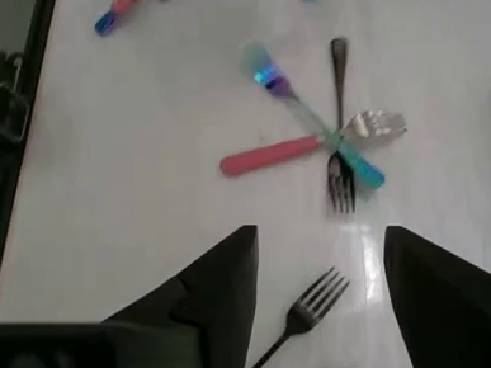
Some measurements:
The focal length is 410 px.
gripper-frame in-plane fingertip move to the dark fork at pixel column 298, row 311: Right: 1 mm, then down: 176 mm.
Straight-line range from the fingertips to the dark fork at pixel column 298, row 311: 259 mm.
